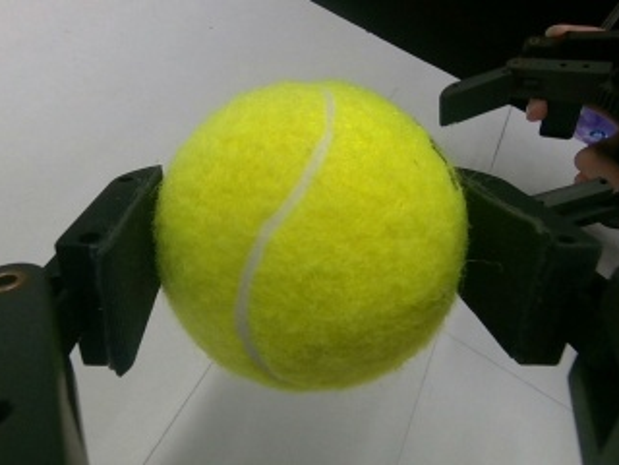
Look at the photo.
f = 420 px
Prompt: Out of the surface at (136, 276) and the surface at (130, 136), which one is the farther away? Tell me briefly.
Response: The surface at (130, 136).

Prompt: Straight-line distance, the surface at (368, 144) to the surface at (58, 95), in cm? Tell me briefly.
Response: The distance is about 24 centimetres.

Prompt: What depth would a depth sensor at the camera report for the surface at (368, 144), in cm? Tell me briefly.
Response: 8 centimetres from the camera.

Prompt: How far would I have to move to get from the surface at (602, 289) to the surface at (136, 276) in a straight line, in cm? Tell me briefly.
Response: About 9 centimetres.

Prompt: How far away from the viewer does the surface at (567, 183) sit, in cm? Tell me briefly.
Response: Roughly 35 centimetres.

Prompt: So is the surface at (58, 95) further from the camera than 60 centimetres, would you say? Return a boolean.
Response: false

Prompt: What is the Euclidean distance between the surface at (130, 136) and the surface at (567, 183), in cm? Tell me briefly.
Response: approx 33 centimetres

Prompt: Assess if the surface at (163, 82) is at a larger distance from the camera than the surface at (602, 289). Return a boolean.
Response: true

